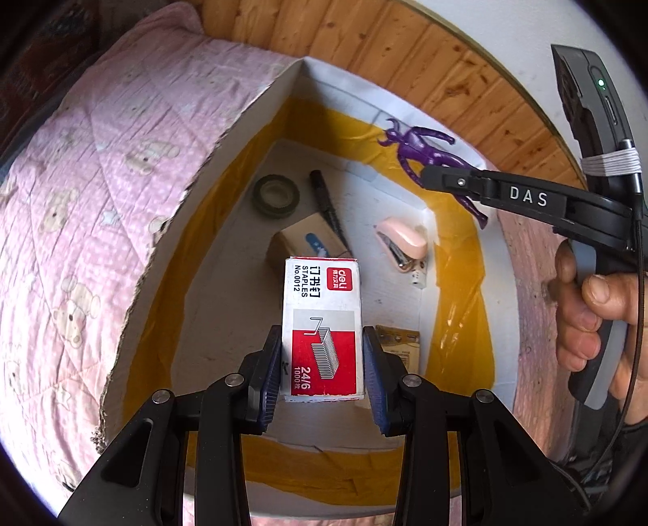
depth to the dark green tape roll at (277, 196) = 239 mm
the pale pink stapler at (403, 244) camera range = 245 mm
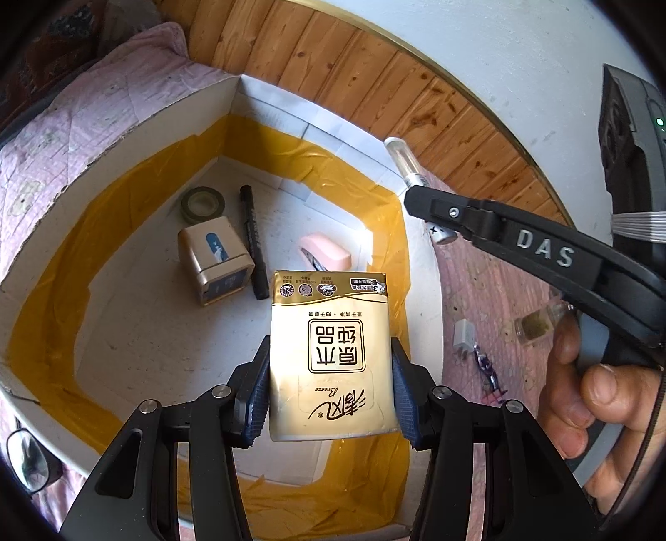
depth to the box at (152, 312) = 175 mm
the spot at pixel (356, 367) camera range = 98 mm
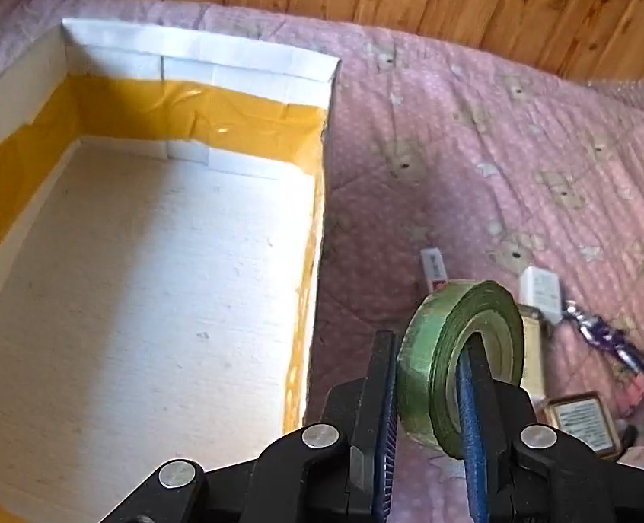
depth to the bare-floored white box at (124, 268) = 314 mm
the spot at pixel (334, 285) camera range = 334 mm
